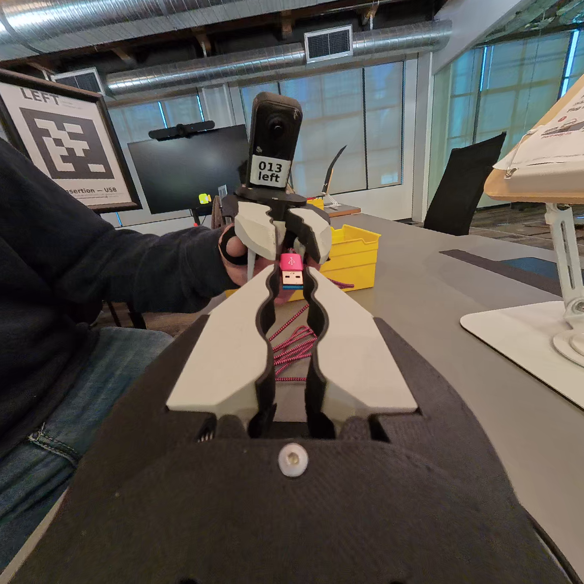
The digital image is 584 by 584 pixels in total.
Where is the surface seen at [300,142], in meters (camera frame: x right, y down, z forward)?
(0.163, -2.804, 4.605)

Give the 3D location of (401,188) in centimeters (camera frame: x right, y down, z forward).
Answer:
(219.8, -207.6, 491.1)

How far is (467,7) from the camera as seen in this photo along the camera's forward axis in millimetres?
3214

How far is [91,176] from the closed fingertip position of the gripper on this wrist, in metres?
0.829

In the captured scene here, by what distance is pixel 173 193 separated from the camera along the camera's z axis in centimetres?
368.3

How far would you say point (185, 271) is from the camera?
0.329 meters

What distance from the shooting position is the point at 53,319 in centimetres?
34.3

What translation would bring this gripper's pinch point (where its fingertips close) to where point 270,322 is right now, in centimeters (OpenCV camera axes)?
(-1.0, 2.8, -4.7)

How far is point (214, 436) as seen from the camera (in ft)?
0.202

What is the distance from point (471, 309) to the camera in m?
0.357

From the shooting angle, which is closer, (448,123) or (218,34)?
(218,34)

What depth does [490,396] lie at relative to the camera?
0.216 meters

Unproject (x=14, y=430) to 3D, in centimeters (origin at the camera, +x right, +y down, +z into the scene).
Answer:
(-30.5, 15.2, 26.9)

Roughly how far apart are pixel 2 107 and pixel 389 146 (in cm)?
541.4

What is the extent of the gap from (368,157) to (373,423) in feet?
18.367

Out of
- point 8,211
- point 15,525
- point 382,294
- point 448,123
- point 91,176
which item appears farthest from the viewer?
point 448,123

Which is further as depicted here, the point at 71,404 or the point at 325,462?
the point at 71,404

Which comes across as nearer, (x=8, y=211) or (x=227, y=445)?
(x=227, y=445)

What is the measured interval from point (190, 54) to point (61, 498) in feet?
18.084

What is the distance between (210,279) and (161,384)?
26.4cm

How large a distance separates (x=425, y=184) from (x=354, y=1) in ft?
9.226

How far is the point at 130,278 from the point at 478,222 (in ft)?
16.943

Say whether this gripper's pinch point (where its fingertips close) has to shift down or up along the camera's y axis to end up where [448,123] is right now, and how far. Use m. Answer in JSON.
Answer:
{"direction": "up", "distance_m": 3.024}

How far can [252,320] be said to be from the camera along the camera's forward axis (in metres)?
0.092

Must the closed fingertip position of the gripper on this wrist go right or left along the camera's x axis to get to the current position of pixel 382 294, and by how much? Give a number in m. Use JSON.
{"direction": "right", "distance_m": 0.165}

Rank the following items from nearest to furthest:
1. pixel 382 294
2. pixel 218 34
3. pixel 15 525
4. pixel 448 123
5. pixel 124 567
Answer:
pixel 124 567 < pixel 15 525 < pixel 382 294 < pixel 218 34 < pixel 448 123

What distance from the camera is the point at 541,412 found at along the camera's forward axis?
7.73 inches
